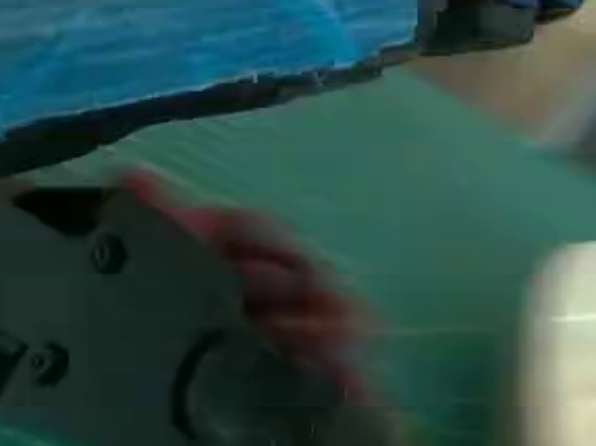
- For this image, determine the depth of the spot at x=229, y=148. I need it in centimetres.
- Roughly 37.2 centimetres from the viewpoint.
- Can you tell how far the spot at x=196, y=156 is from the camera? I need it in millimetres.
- The spot at x=196, y=156 sits about 358 millimetres away.
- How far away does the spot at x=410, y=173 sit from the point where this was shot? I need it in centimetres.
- 43.0 centimetres, roughly.
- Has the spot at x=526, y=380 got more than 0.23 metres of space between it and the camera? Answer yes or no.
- yes
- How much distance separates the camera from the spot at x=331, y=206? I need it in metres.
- It's 0.379 metres away.
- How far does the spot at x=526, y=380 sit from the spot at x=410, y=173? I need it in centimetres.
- The distance is about 15.9 centimetres.
